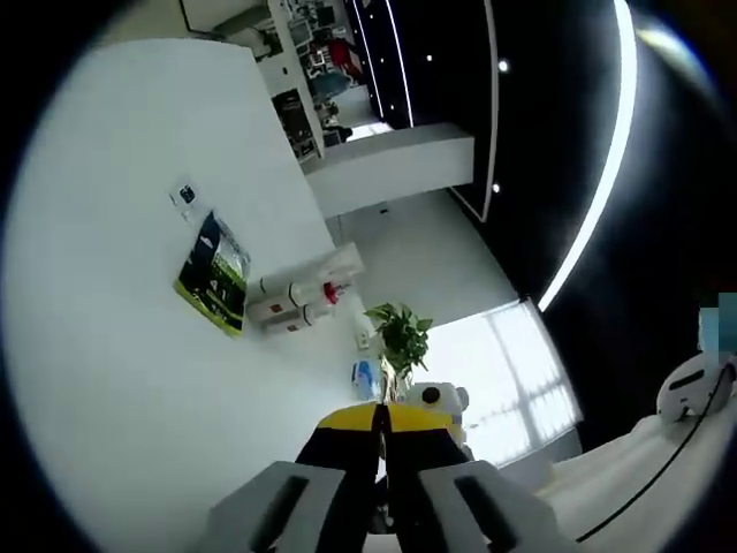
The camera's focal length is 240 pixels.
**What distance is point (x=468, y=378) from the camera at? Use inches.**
Point (x=468, y=378) sits about 92.6 in away.

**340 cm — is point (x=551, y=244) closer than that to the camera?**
yes

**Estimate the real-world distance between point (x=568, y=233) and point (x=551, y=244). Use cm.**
approx 33.6 cm

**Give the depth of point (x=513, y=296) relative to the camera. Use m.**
I'd say 2.715 m.

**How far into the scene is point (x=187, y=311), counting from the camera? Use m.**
Point (x=187, y=311) sits about 0.201 m away.

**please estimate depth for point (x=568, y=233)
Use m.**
About 1.914 m from the camera.

